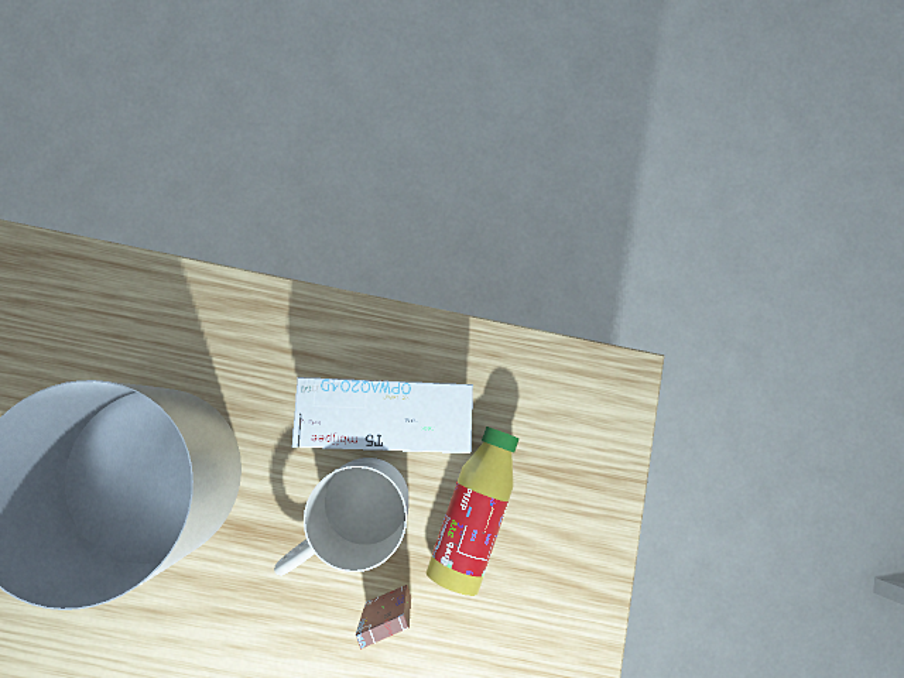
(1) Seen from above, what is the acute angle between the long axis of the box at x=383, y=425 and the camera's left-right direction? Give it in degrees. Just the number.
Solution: 2
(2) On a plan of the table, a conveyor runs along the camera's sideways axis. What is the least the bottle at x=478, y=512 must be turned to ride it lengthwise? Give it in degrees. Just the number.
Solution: 70
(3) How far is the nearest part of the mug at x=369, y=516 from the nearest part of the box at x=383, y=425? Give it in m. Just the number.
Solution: 0.011
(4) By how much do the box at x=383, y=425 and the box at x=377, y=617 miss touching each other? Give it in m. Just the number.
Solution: 0.117
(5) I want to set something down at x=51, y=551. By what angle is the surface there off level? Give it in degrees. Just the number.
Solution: 89
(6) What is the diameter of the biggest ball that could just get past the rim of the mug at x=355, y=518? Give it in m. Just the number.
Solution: 0.072
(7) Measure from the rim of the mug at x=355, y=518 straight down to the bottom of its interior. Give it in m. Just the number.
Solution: 0.070
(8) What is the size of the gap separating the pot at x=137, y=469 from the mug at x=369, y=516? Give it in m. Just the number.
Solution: 0.060
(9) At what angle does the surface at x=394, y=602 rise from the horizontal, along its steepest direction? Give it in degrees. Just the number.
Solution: 90
